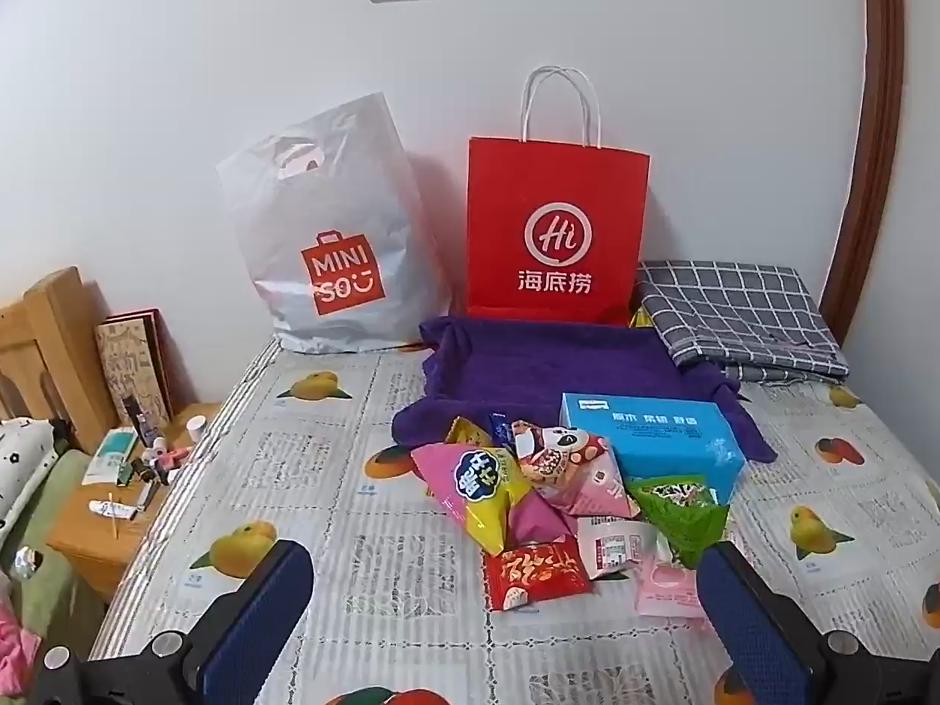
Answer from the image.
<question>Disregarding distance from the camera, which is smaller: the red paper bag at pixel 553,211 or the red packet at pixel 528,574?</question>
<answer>the red packet</answer>
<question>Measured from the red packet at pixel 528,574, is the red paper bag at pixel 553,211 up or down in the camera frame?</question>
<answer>up</answer>
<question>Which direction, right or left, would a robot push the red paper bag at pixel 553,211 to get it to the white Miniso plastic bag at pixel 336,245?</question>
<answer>left</answer>
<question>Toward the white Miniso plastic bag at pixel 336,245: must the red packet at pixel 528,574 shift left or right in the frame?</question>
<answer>left</answer>
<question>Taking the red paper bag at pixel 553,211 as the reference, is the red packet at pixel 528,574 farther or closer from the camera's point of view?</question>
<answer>closer</answer>
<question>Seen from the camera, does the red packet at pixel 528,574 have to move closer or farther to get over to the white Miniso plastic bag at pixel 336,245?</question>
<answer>farther</answer>
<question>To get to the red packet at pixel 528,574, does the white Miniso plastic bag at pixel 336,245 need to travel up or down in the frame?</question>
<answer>down</answer>
